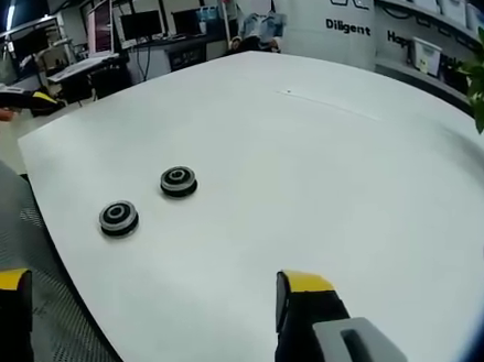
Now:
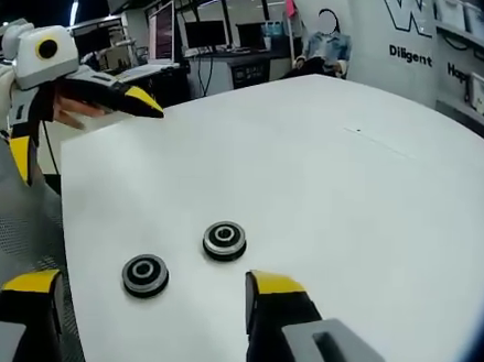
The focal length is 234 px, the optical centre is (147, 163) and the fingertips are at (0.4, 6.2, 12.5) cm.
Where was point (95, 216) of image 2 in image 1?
[63, 182]
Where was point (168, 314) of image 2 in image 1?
[144, 249]
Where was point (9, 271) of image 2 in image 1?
out of view
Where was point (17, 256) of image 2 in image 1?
out of view
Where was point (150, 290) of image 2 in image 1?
[124, 227]
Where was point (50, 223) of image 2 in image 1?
[22, 196]
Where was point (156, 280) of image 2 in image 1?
[127, 218]
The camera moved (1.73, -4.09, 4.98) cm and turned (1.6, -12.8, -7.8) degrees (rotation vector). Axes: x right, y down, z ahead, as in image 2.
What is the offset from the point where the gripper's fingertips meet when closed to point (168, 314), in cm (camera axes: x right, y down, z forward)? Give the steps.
Same point in image 1: (144, 249)
Lens distortion: too large to triangulate
Estimated depth ≈ 16.8 cm
Right of the camera ≈ 1.7 cm
Down from the camera ≈ 12.8 cm
From the fingertips = (right, down, depth) - fingertips = (1.7, 12.8, 16.8) - (0.4, 6.2, 12.5) = (1.3, 6.6, 4.3) cm
Between the fingers? no
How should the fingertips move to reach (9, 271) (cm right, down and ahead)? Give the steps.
Same point in image 1: out of view, so can't triangulate
Estimated depth ≈ 19.7 cm
Right of the camera ≈ -14.7 cm
Down from the camera ≈ 11.4 cm
From the fingertips = (right, down, depth) - fingertips = (-14.7, 11.4, 19.7) - (0.4, 6.2, 12.5) = (-15.1, 5.2, 7.2) cm
Between the fingers? no
